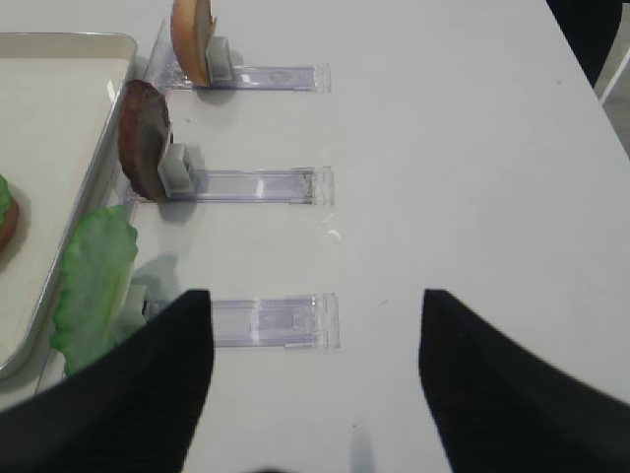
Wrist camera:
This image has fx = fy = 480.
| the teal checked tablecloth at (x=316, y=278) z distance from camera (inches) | Not in the image |
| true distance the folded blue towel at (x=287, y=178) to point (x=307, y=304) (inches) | Not visible |
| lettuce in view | True |
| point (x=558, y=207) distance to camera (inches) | 16.0 |
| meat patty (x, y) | (x=144, y=138) |
